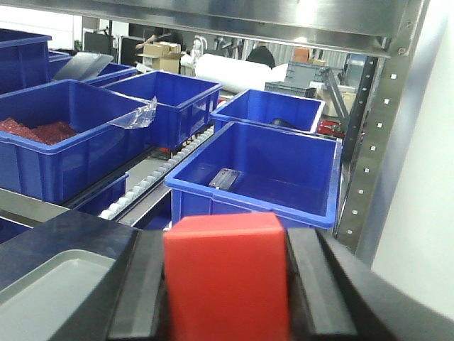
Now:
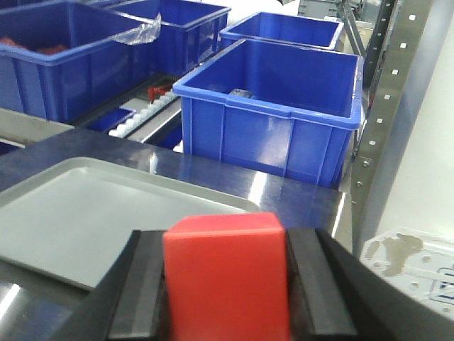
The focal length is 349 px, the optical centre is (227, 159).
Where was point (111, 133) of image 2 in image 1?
[103, 214]
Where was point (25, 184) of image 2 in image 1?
[20, 281]
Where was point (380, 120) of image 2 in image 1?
[355, 212]
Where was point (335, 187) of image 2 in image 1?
hidden
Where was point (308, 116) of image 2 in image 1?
[288, 213]
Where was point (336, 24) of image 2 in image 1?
[319, 103]
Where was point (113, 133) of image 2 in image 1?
[106, 214]
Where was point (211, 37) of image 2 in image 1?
[203, 108]
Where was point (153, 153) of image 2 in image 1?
hidden
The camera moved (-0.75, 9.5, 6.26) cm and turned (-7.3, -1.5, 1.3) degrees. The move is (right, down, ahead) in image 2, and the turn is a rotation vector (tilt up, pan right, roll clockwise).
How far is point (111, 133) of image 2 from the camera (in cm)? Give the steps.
Same point in image 1: (103, 214)
Lens distortion: small
With the camera's turn undone = (103, 214) rotated by (7.3, 1.5, -1.3) degrees = (115, 171)
Shift in y = 171 - 133 = 38 px
Pixels from centre = 171 - 159 = 12 px
Depth = (focal length * move down - pixels from centre * move ahead) / shift = (349 * 9.5 - 12 * 6.26) / 38 = (3315.5 - 75.12) / 38 = 3240.38 / 38 = 85.3 cm
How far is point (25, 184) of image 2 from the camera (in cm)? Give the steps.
Same point in image 1: (20, 281)
Lens distortion: small
With the camera's turn undone = (20, 281) rotated by (7.3, 1.5, -1.3) degrees = (41, 236)
Shift in y = 236 - 184 = 52 px
Pixels from centre = 236 - 159 = 77 px
Depth = (focal length * move down - pixels from centre * move ahead) / shift = (349 * 9.5 - 77 * 6.26) / 52 = (3315.5 - 482.02) / 52 = 2833.48 / 52 = 54.5 cm
